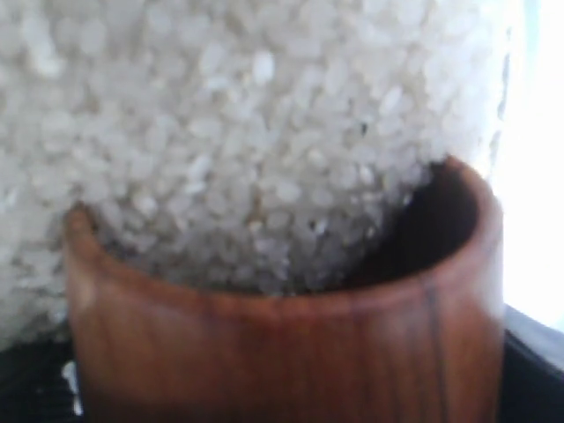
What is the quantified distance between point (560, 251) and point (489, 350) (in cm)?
20.2

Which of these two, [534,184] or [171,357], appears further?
[534,184]

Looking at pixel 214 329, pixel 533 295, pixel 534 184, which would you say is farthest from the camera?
pixel 533 295

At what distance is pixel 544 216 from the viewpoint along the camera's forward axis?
207 mm

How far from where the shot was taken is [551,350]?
0.240 feet

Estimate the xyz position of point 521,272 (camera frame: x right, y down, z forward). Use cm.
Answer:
(12.4, 4.0, 22.6)

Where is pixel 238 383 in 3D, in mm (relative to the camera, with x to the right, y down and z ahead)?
(-6, 26, 59)

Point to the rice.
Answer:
(219, 131)

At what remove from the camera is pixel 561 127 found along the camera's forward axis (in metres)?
0.178

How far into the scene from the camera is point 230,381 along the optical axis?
0.059 meters

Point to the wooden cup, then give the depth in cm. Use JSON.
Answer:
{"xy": [291, 343], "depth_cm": 5.7}

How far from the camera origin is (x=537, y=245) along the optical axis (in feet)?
0.717

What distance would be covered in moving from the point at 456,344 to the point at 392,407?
0.51 inches

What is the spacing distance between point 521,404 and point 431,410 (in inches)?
0.92

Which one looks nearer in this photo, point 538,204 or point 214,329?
point 214,329

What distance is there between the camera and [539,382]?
72 millimetres

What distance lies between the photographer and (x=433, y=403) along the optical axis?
65mm

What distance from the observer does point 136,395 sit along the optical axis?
0.065m
